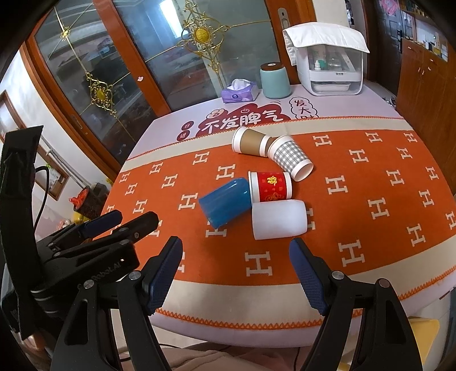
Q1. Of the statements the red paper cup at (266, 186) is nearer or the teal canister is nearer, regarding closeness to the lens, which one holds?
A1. the red paper cup is nearer

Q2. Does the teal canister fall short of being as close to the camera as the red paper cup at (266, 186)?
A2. yes

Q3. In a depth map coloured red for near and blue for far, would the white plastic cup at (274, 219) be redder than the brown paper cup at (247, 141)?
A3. yes

